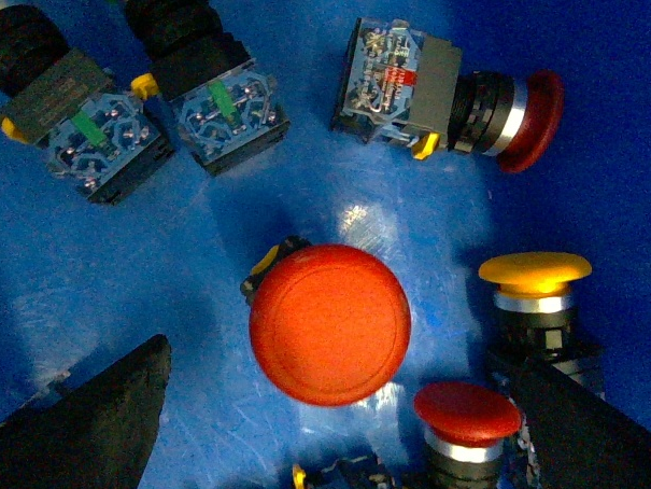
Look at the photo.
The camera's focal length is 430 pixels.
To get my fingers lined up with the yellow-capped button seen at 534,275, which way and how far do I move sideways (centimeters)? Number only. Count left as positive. -7.3
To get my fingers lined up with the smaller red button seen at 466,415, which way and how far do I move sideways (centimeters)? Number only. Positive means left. -4.8
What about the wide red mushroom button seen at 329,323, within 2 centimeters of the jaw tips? yes
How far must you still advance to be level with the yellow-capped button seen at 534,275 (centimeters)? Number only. 5.2
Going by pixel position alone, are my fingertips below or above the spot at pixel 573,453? above
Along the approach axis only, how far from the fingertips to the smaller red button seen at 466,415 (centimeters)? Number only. 2.7
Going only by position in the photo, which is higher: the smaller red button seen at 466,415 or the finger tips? the finger tips
